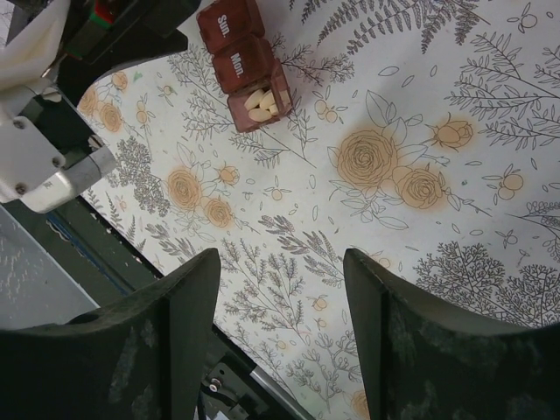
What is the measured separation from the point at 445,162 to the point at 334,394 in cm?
23.1

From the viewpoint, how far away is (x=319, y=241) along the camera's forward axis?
0.273 m

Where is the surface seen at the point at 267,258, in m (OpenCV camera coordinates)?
(-0.014, 0.039, 0.302)

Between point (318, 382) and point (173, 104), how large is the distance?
286 mm

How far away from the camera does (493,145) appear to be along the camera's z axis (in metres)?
0.201

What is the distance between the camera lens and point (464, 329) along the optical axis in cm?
6.2

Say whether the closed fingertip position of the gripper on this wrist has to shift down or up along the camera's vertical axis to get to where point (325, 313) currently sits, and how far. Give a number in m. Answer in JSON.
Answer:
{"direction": "down", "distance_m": 0.066}

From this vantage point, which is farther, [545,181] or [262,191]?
[262,191]

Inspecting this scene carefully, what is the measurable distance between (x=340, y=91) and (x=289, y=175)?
73mm

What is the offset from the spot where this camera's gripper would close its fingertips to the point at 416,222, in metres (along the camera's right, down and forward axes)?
(0.093, -0.013, 0.086)

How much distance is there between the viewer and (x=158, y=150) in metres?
0.320

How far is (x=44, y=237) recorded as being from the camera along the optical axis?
45.5 centimetres

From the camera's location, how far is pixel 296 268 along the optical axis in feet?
0.957

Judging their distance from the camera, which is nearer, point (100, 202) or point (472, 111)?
point (472, 111)

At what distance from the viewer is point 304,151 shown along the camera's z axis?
256 mm

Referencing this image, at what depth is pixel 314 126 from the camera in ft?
0.807

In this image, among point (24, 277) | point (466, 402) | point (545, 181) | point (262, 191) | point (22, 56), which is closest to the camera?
point (466, 402)

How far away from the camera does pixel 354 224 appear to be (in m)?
0.256

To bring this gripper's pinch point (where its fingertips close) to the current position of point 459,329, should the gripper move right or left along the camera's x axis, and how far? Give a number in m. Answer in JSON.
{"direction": "right", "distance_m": 0.033}

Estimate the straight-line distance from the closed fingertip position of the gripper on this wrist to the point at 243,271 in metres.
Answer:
0.177

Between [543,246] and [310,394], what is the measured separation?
0.784ft

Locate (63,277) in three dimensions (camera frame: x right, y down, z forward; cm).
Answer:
(-30.3, 8.8, 46.7)

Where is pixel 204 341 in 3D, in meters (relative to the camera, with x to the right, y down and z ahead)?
(-0.028, 0.046, 0.123)

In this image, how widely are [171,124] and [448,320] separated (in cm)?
28.7

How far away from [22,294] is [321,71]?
58.9 cm

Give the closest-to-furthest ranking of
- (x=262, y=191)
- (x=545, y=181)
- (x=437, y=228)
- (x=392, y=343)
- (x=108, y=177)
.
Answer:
(x=392, y=343), (x=545, y=181), (x=437, y=228), (x=262, y=191), (x=108, y=177)

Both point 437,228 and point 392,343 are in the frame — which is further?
point 437,228
